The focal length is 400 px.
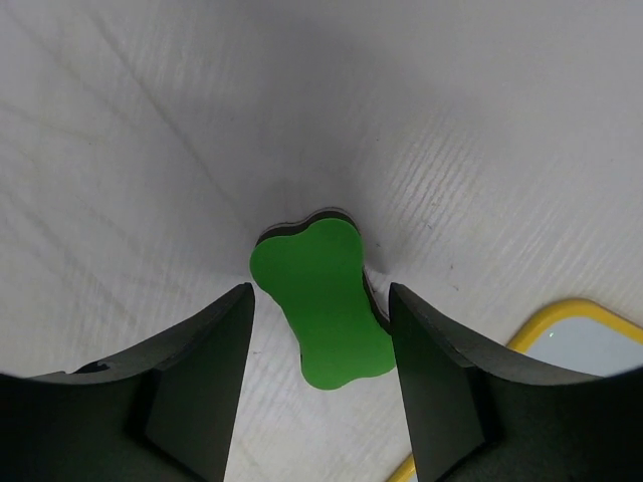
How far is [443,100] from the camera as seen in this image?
14.0 centimetres

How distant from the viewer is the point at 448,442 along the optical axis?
0.079m

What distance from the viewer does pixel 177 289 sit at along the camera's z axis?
16.5 cm

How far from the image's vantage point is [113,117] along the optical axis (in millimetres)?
139

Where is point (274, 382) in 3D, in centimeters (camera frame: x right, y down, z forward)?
(-2.3, 6.3, 18.5)

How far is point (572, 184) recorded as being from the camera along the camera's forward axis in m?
0.152

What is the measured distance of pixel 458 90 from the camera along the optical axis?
0.138m

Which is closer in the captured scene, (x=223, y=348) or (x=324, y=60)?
(x=223, y=348)

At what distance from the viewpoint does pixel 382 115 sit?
141 millimetres

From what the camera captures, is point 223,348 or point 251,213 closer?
point 223,348

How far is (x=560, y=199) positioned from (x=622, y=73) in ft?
0.154

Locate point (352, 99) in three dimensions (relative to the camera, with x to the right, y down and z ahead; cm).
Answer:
(1.0, -5.2, 13.9)

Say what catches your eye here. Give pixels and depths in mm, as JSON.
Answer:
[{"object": "green peanut-shaped eraser", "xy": [324, 302], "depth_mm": 154}]

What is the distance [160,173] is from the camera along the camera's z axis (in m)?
0.147

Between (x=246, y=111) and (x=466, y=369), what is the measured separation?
0.364 feet

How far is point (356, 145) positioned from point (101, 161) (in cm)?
9.4

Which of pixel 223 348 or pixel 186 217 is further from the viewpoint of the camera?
pixel 186 217

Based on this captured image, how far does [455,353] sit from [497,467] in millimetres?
23
